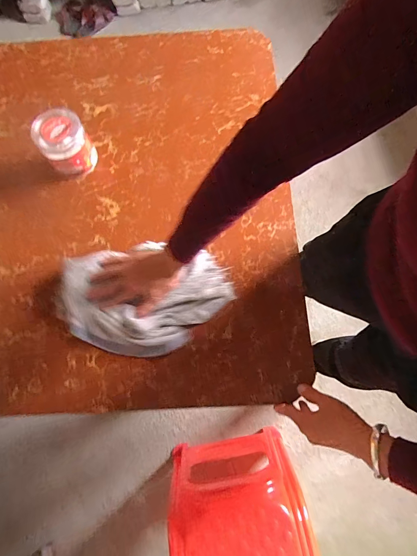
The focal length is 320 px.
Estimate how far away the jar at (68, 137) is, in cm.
59.9
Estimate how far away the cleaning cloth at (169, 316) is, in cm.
54.0
